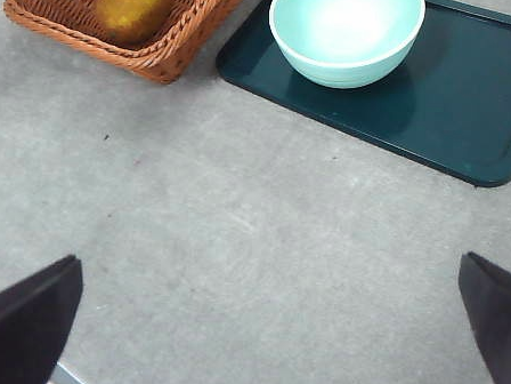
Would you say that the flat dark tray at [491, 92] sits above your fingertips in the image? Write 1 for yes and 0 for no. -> 1
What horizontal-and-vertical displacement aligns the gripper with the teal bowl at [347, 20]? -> right: 2.6 in, then up: 0.5 in
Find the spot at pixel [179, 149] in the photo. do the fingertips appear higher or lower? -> lower
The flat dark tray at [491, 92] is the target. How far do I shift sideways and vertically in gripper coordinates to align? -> right: 6.8 in, then down: 1.3 in
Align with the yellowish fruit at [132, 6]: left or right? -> left
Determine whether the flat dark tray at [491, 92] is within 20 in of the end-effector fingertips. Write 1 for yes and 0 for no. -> 1
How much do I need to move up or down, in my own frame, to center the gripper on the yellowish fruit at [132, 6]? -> up: 0.9 in
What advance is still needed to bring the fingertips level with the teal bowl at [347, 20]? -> 14.1 in
